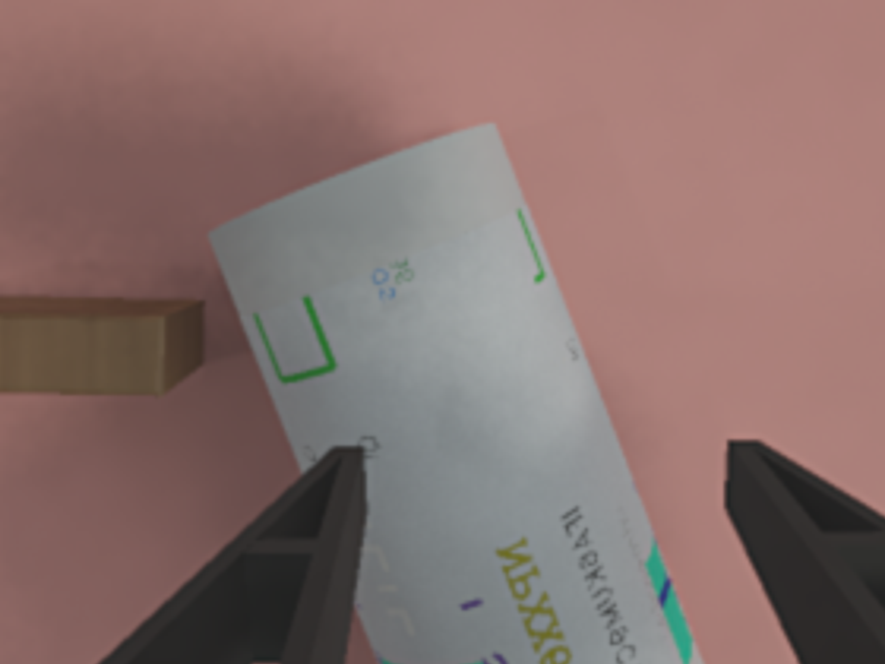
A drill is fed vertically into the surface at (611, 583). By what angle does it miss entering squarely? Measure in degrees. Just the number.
34

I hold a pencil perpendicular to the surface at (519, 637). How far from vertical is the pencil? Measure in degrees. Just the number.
3

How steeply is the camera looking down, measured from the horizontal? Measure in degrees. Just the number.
82

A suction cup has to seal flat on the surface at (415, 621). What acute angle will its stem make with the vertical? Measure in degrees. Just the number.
36

